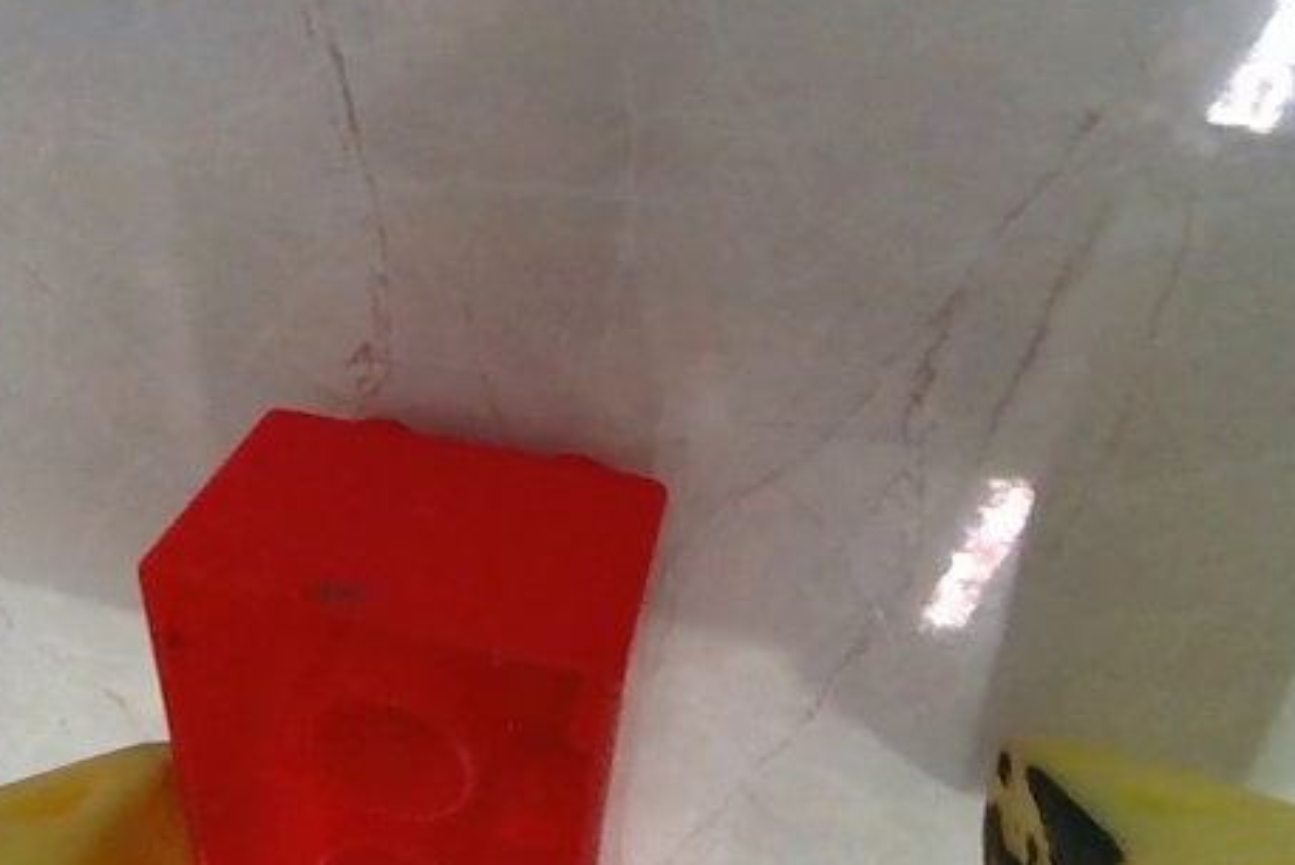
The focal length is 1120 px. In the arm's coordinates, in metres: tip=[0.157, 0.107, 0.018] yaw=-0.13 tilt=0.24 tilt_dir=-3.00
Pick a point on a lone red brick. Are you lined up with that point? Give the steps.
Lone red brick: pixel (409, 744)
Going straight down, the gripper lands at: (596, 798)
Error right in the picture ≈ -0.009 m
Error up in the picture ≈ 0.018 m
Picture right, in the arm's axes = (cos(yaw), sin(yaw)) = (cos(-0.13), sin(-0.13)) = (0.992, -0.130)
Picture up, in the arm's axes = (-sin(yaw), cos(yaw)) = (0.130, 0.992)
Move = error right * picture right + error up * picture up = -0.009 * (0.992, -0.130) + 0.018 * (0.130, 0.992) = (-0.007, 0.019) m
Target = tip + move = (0.157, 0.107) + (-0.007, 0.019) = (0.150, 0.126) m
Length of the move = sqrt((-0.007)^2 + 0.019^2) = 0.02025 m
Lined up (within 0.02 m)? 0.02025 >= 0.02, so no
